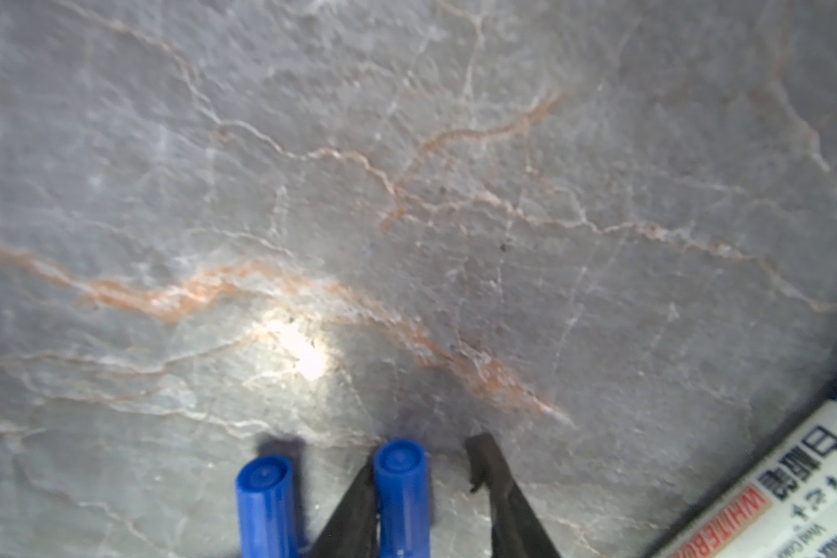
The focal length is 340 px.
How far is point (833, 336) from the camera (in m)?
0.086
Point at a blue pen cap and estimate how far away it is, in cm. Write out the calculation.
Pixel: (403, 515)
Opposite edges: (380, 516), (431, 511)
Apparent size = √((431 - 380)² + (516 - 511)²) = 51 px
Actual size ≈ 1.3 cm
Distance = focal length × actual size / apparent size = 340 × 1.3 / 51 = 8.7 cm
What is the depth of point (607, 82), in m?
0.069
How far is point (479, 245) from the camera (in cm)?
7.7
